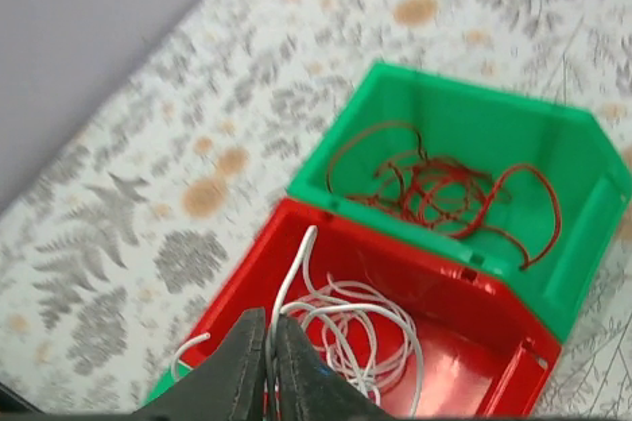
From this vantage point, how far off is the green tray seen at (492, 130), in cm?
I'd estimate 34.1 centimeters.
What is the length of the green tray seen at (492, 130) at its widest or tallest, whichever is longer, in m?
It comes to about 0.181 meters.
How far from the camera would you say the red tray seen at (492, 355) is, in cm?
Estimated at 32.4 centimeters.
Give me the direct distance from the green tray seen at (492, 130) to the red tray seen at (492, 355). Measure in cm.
My estimate is 14.4 centimeters.
